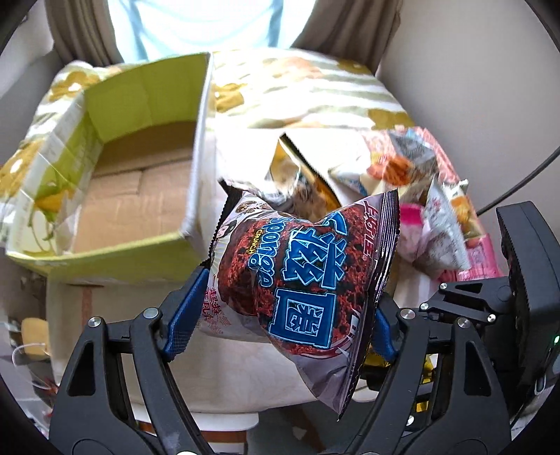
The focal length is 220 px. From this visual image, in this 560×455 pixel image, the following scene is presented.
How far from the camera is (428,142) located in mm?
369

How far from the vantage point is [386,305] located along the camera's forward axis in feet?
0.28

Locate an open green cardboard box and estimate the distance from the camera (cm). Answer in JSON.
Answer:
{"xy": [140, 175], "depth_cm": 27.4}

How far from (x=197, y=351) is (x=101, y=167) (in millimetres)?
336

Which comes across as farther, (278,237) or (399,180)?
(399,180)

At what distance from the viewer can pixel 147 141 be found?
1.010 feet

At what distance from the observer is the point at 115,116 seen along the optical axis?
272 mm

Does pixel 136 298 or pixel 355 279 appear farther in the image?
pixel 136 298

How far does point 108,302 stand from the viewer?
0.603 ft

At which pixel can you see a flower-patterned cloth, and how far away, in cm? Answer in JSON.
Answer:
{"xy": [298, 88], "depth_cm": 79.0}

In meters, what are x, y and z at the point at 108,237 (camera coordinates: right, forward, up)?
(-0.230, 0.219, -0.027)

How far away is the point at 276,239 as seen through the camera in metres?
0.10

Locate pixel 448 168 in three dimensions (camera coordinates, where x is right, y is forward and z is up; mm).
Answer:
(329, 321, 95)

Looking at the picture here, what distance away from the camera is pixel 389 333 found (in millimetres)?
71

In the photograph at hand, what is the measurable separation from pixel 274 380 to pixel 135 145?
0.41 meters

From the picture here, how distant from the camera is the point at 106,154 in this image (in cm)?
28.7

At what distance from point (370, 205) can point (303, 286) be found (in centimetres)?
5.2

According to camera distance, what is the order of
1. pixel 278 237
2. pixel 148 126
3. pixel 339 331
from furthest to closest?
pixel 148 126
pixel 278 237
pixel 339 331

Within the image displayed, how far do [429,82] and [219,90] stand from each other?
3.185 feet
